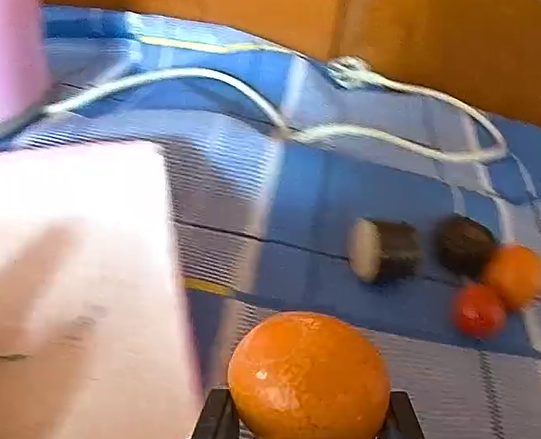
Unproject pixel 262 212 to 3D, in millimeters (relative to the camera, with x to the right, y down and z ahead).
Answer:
(-5, -4, 302)

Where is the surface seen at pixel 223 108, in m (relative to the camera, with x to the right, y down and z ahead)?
(-0.037, -0.088, 0.390)

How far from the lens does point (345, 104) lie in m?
0.434

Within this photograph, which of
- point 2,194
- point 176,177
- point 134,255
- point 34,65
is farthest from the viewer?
point 34,65

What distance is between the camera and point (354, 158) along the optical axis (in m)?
0.340

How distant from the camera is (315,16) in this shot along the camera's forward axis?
0.461m

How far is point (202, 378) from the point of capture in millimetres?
204

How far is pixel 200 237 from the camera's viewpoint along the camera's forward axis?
10.90 inches

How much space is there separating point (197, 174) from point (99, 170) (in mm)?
64

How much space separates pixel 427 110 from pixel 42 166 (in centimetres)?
32.0

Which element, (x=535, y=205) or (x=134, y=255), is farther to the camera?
(x=535, y=205)

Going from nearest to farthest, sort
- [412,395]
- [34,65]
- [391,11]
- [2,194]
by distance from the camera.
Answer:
[412,395] → [2,194] → [34,65] → [391,11]

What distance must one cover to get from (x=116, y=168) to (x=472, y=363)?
0.220 m

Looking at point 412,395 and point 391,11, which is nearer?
point 412,395

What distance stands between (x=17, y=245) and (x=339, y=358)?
0.211m

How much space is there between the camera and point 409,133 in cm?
39.9

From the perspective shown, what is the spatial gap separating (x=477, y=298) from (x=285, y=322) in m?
0.169

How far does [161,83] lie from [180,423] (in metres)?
0.302

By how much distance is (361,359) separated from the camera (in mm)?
104

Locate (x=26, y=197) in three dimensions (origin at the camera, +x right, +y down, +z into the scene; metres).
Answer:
(-0.146, -0.016, 0.277)

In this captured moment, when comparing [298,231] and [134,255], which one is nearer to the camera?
[134,255]

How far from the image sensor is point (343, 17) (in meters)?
0.460

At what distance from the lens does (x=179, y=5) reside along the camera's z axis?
1.517ft
